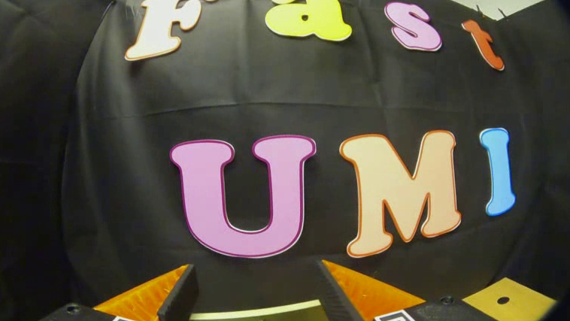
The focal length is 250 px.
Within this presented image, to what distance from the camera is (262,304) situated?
0.492m

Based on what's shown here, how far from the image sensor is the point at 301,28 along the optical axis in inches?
21.14

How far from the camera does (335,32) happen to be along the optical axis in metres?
0.543

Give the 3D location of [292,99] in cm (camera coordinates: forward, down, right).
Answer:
(51.5, -15.2, 1.8)

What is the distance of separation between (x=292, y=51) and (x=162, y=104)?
0.345 metres

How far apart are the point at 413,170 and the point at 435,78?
0.314m

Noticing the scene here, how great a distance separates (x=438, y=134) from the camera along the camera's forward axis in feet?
1.737

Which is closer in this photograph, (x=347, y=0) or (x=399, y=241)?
(x=399, y=241)

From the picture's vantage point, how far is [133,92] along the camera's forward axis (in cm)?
50.2

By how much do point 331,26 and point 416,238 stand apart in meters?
0.650

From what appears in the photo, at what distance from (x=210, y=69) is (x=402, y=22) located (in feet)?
1.969

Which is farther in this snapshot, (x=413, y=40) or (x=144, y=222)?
(x=413, y=40)

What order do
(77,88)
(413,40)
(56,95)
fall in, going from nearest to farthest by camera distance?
(56,95)
(77,88)
(413,40)

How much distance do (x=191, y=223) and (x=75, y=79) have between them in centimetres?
56.4

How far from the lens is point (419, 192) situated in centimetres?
51.0

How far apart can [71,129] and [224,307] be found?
0.672 m

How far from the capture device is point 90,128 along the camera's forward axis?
479 millimetres

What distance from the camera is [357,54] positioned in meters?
0.546

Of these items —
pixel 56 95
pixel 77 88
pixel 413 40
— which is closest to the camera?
pixel 56 95

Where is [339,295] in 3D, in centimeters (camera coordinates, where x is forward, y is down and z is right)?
(10.1, 7.6, 3.0)

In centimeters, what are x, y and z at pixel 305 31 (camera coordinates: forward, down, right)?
(53.7, -37.3, 6.4)

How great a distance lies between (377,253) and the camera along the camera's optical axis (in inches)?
19.67

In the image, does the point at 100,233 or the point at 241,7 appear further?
the point at 241,7
